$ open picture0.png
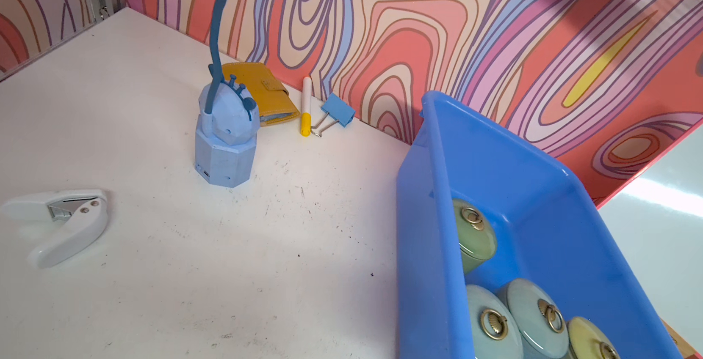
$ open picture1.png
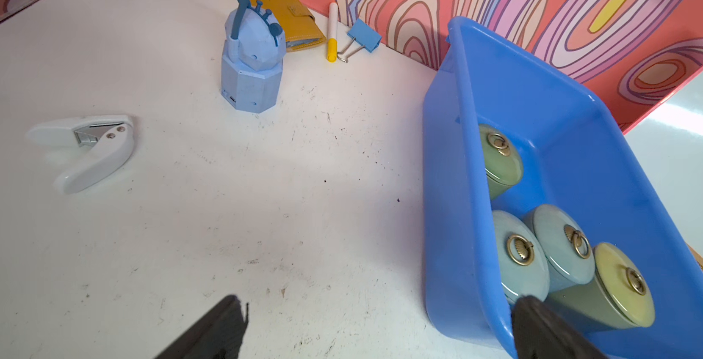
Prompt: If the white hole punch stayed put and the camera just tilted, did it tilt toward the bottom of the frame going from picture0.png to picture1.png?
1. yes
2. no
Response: 1

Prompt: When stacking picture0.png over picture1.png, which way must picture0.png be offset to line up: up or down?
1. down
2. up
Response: 2

